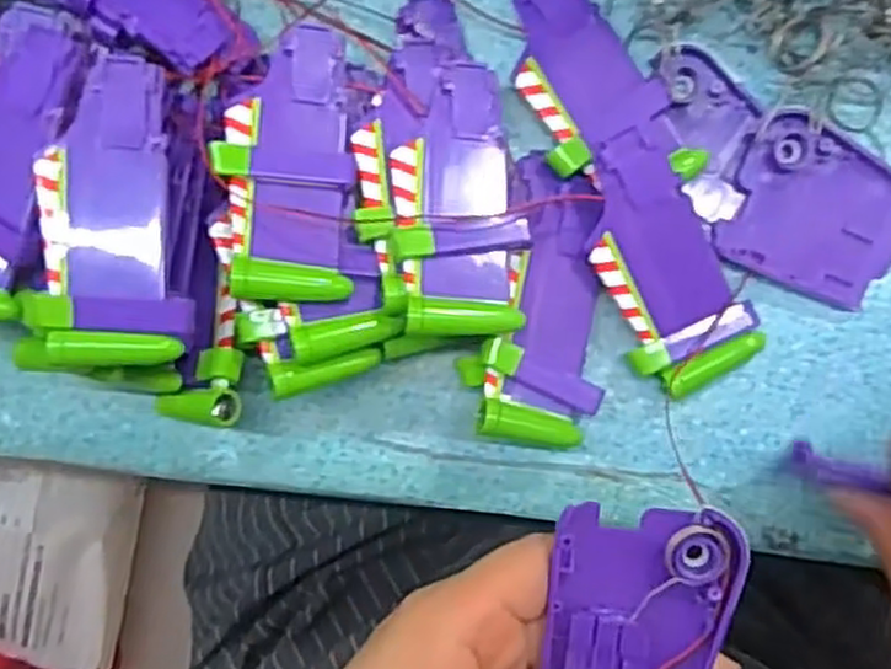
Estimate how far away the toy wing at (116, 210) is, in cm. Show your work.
Endpoints: (107, 53), (105, 366)
Actual size ≈ 9.3 cm
Apparent size = √((107 - 105)² + (366 - 53)²) = 313 px
Focal length ≈ 900 px
Depth = focal length · actual size / apparent size = 900 · 9.3 / 313 = 26.7 cm
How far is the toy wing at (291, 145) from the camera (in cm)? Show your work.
Endpoints: (296, 24), (324, 303)
Actual size ≈ 8.9 cm
Apparent size = √((324 - 296)² + (303 - 24)²) = 280 px
Depth = focal length · actual size / apparent size = 900 · 8.9 / 280 = 28.6 cm
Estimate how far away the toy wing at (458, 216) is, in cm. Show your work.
Endpoints: (453, 62), (465, 335)
Actual size ≈ 8.9 cm
Apparent size = √((465 - 453)² + (335 - 62)²) = 273 px
Depth = focal length · actual size / apparent size = 900 · 8.9 / 273 = 29.3 cm
